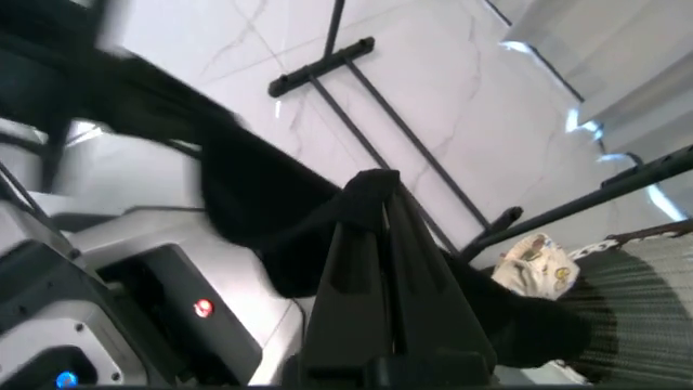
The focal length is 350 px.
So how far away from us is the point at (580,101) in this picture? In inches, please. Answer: 51.6 in
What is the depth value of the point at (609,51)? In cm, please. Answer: 116.8 cm
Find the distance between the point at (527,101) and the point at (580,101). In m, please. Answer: 0.232 m
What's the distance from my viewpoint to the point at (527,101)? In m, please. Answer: 1.266 m
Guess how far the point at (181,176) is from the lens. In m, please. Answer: 0.897 m
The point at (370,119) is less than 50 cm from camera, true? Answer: no
